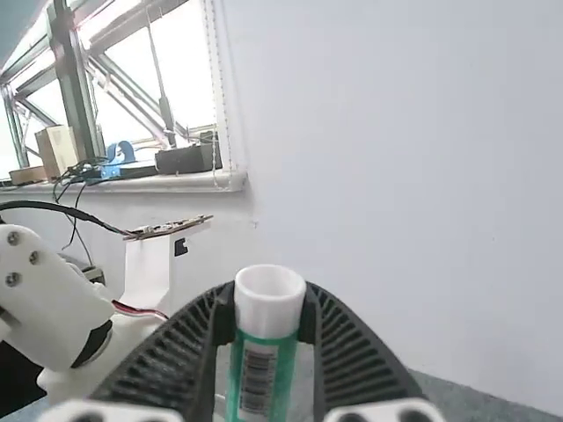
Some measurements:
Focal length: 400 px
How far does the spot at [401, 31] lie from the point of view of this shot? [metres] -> Estimated at 0.486 m.
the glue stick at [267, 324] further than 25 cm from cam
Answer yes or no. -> No.
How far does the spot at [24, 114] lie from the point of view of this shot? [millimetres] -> The spot at [24, 114] sits about 1895 mm away.
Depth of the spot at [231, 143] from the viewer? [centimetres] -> I'd estimate 74.4 cm.
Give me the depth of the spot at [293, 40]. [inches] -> It's roughly 23.5 in from the lens.
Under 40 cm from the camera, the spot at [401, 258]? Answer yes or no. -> No.
